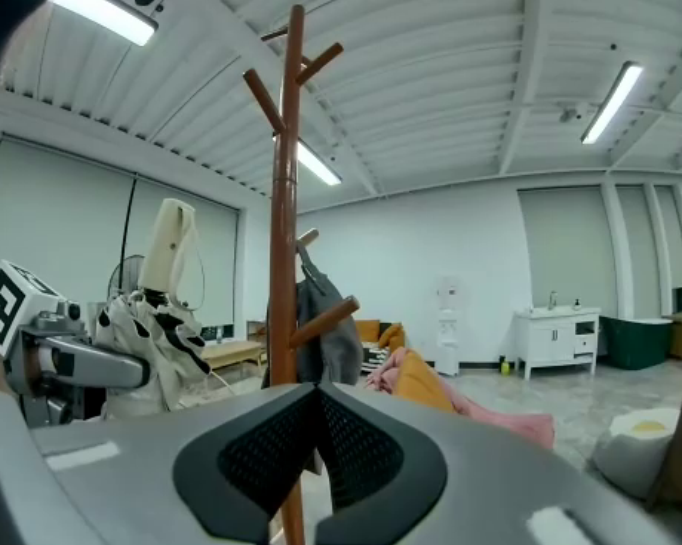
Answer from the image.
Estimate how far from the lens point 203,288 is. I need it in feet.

9.4 ft.

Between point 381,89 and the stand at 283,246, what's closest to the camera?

The stand at 283,246.

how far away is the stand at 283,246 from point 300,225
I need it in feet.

12.9 ft.

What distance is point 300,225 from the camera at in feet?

13.2 ft.

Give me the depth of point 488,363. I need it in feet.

8.4 ft.

